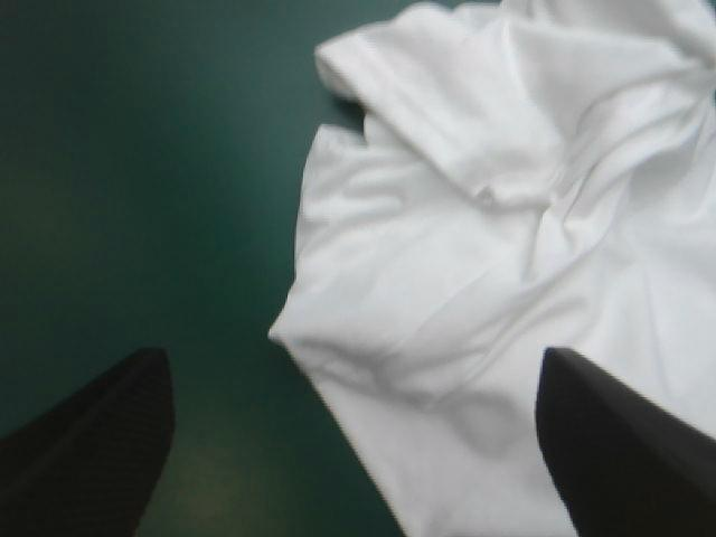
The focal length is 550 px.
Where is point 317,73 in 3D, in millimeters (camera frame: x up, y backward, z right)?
(101, -333, -22)

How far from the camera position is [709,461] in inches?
2.97

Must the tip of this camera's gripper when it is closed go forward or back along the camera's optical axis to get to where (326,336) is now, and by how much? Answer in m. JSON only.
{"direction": "forward", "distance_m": 0.189}

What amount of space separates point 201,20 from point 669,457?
34.4 cm

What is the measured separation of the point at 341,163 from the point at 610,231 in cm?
15.3

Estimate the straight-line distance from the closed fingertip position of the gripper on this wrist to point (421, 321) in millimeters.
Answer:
190

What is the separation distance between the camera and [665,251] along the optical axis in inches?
11.84

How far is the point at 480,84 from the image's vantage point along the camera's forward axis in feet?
1.05

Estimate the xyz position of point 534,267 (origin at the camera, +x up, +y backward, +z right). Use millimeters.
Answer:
(-15, -305, 99)

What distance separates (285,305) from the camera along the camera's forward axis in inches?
12.35

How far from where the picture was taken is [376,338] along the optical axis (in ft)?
1.01

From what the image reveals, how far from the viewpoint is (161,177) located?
33.3 cm

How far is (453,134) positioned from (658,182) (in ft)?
0.37

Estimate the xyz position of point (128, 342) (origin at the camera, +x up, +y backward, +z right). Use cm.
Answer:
(-5.9, -32.3, -13.1)

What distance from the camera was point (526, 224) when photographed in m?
0.31

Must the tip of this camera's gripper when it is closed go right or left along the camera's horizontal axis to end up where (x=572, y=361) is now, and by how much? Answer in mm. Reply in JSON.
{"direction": "right", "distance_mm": 41}

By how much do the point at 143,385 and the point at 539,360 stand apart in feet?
0.79

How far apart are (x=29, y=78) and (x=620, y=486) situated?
15.20 inches

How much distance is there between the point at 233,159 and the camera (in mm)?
330

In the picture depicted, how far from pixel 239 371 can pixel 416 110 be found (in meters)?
0.18

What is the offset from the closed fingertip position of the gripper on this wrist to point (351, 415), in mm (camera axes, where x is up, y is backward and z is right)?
(-63, -181, -2)

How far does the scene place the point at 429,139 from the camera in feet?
1.04
